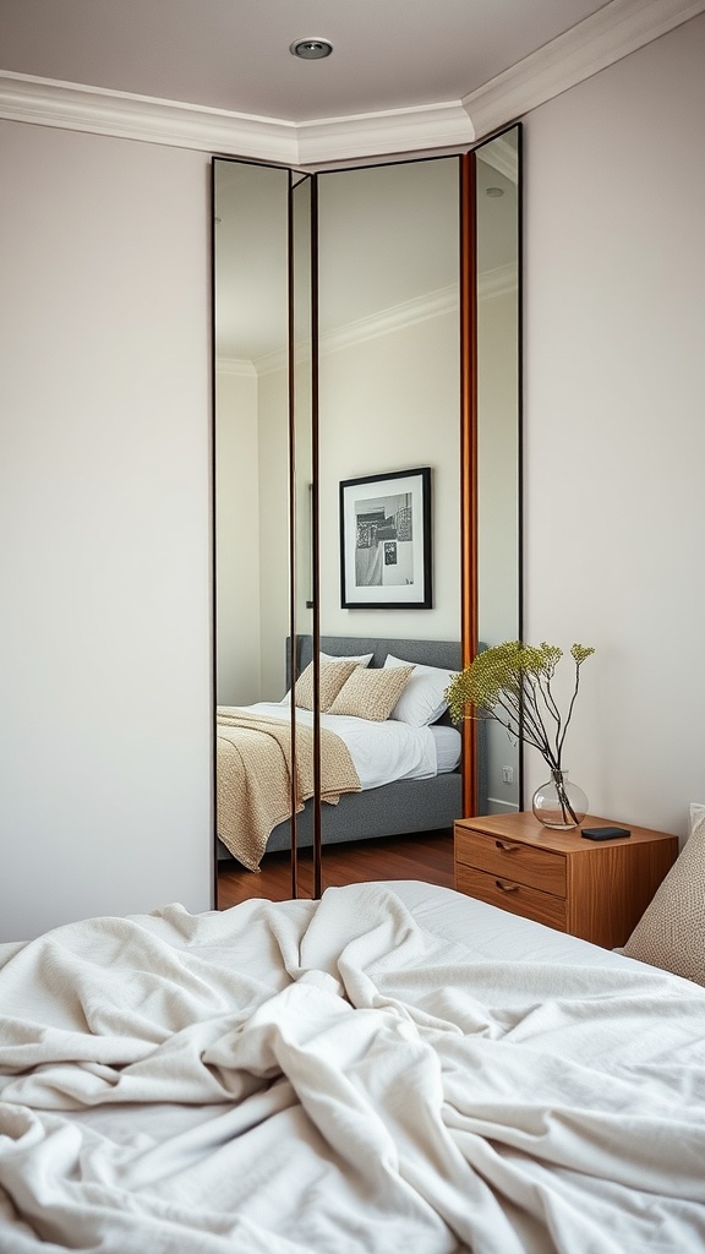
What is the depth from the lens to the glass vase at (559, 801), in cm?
319.1
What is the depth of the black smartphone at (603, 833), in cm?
304.5
